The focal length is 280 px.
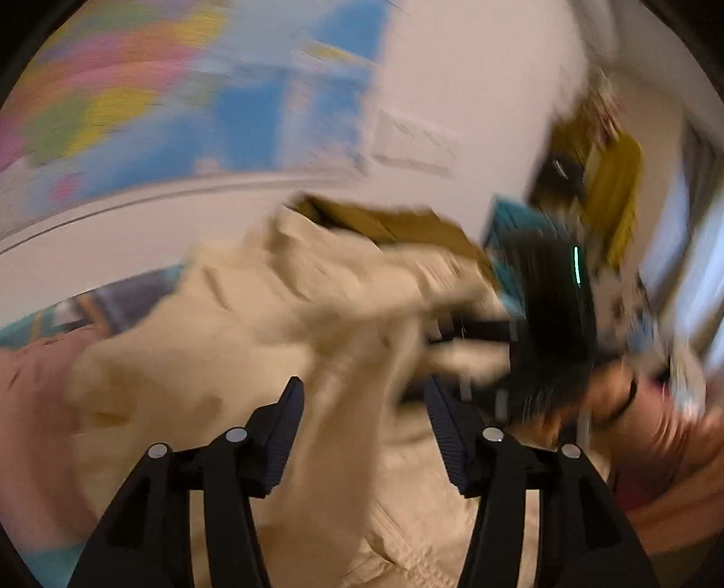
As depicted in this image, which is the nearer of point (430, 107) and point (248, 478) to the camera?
point (248, 478)

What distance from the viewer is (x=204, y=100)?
211 millimetres

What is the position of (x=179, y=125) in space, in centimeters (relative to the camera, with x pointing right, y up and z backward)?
(-19.4, 18.5, -21.0)

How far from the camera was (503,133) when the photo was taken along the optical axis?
0.630 metres

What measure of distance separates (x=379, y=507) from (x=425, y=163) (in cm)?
55.4

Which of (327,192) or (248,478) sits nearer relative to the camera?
(248,478)

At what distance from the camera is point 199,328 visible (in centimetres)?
24.9

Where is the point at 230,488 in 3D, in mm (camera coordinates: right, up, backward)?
(-31, -45, -48)

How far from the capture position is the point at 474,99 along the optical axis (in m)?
0.478

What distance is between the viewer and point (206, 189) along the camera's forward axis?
0.278 meters

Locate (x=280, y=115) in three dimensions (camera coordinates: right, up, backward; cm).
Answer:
(-10.1, 22.4, -28.4)

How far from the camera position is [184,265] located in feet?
0.991

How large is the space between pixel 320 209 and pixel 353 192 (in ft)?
0.307

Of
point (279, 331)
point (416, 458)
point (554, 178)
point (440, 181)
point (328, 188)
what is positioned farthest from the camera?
point (554, 178)

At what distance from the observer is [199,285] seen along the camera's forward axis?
0.923 ft

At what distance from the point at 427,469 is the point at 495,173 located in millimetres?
813

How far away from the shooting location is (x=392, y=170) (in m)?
0.463

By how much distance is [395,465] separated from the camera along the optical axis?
0.612 feet

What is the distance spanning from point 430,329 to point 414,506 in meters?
0.159

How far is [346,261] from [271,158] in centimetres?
16.9

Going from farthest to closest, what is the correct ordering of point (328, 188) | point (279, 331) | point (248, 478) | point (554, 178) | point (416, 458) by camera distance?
point (554, 178)
point (328, 188)
point (279, 331)
point (416, 458)
point (248, 478)

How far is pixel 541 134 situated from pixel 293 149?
40.92 inches

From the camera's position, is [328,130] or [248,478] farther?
[328,130]
